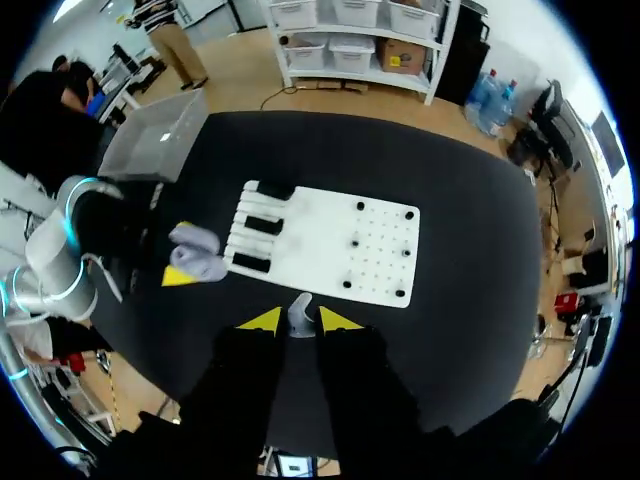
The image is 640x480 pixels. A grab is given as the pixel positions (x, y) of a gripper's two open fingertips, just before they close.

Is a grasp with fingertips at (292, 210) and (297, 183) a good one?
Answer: Yes

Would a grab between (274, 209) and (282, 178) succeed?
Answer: Yes

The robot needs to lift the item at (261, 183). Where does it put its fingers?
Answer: [[274, 206], [283, 181]]

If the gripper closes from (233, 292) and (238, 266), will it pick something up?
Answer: No

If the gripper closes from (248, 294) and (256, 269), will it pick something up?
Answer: No

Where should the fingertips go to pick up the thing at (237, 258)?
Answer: [[252, 276], [258, 250]]

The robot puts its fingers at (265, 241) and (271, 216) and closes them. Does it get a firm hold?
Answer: Yes

